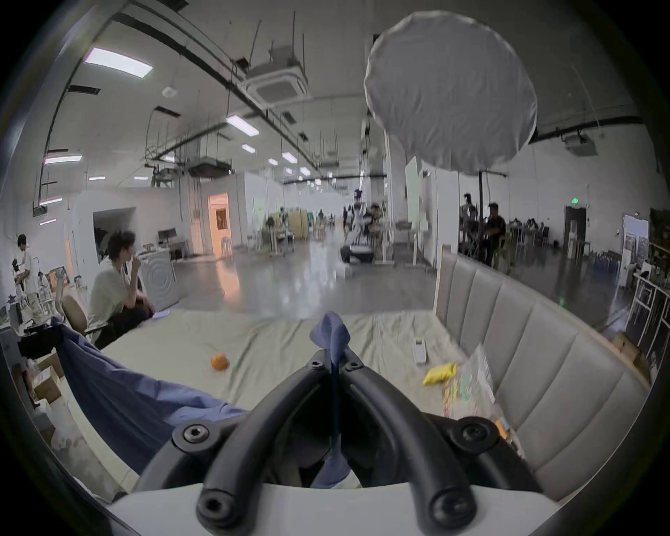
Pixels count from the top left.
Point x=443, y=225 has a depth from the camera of 2.7m.
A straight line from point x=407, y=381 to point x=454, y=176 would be 2.5m long.
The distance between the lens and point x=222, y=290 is 3.0m.
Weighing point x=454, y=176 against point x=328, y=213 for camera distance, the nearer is point x=454, y=176.
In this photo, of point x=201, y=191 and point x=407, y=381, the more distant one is point x=201, y=191.
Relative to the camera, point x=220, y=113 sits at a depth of 4.3m.
